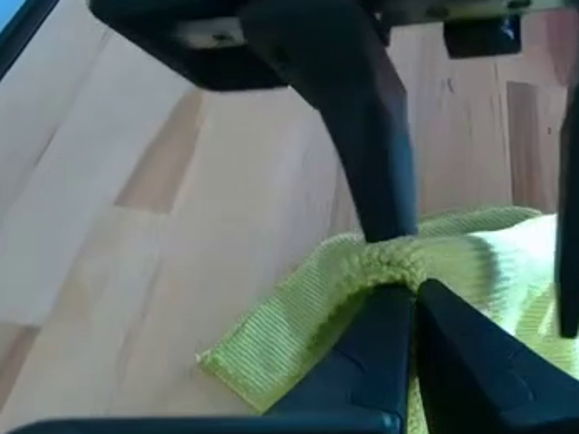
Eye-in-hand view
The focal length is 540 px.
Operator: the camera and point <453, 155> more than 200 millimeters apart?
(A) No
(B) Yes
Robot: B
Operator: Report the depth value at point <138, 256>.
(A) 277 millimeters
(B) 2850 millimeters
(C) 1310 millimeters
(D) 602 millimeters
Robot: A
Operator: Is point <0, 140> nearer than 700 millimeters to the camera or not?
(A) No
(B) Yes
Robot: B
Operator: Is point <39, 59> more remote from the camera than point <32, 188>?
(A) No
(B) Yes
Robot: B
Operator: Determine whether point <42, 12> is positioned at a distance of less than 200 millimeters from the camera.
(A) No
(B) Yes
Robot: A
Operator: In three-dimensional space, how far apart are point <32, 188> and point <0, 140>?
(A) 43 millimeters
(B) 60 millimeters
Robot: A
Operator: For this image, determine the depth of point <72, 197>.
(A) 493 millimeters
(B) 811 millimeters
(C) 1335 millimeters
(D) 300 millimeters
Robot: D
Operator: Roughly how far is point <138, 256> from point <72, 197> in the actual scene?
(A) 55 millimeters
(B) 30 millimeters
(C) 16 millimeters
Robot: A
